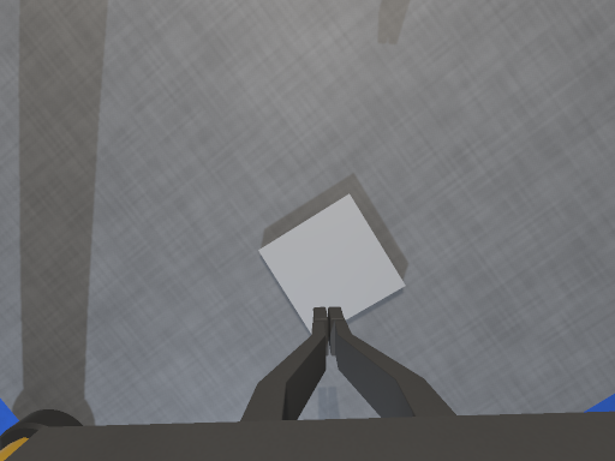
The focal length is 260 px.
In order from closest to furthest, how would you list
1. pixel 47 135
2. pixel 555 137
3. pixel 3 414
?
pixel 555 137 < pixel 47 135 < pixel 3 414

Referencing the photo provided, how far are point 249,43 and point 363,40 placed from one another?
0.100 metres

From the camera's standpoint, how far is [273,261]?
23.3cm

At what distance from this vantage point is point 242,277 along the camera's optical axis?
24.6 cm

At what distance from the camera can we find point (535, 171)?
0.225 meters

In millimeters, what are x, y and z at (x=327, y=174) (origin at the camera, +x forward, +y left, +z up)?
(234, -18, 51)

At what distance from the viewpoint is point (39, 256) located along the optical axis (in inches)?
10.01

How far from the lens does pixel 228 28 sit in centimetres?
22.8

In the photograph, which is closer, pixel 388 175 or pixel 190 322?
pixel 388 175

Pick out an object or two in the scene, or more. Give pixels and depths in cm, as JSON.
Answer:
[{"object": "tile", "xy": [332, 263], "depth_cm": 23.1}]

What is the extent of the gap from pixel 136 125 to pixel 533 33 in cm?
35.5

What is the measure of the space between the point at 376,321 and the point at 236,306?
13.4cm

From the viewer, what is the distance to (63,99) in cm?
24.1

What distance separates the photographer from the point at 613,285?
229mm

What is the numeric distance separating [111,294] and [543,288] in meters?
0.406

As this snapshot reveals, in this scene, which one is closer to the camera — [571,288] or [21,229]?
[571,288]

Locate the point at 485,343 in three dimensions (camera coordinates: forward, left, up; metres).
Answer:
(0.239, -0.165, -0.105)

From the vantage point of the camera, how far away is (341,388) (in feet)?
0.819
